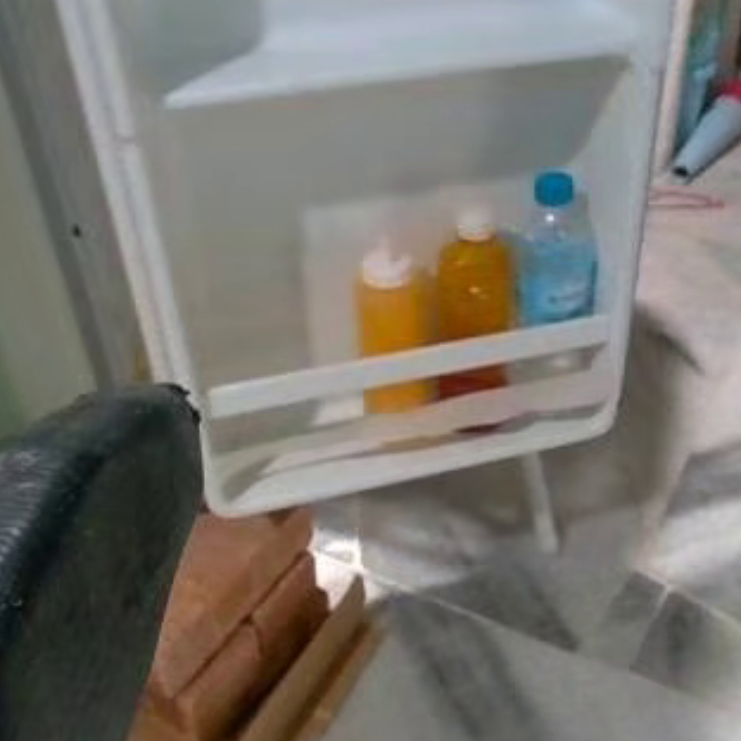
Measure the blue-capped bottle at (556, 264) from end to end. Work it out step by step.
Real span ≈ 11.8 cm
Edges: (556, 169), (556, 321)
Apparent span = 321 − 169 = 152 px
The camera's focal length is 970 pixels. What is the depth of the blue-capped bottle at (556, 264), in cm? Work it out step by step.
Distance from the camera = focal length × real span ÷ apparent span = 970 × 11.8 ÷ 152 = 75.3 cm
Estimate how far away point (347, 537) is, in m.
1.088
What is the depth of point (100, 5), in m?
0.503
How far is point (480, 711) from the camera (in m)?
0.918
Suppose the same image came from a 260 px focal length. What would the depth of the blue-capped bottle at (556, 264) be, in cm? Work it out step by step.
Distance from the camera = focal length × real span ÷ apparent span = 260 × 11.8 ÷ 152 = 20.2 cm
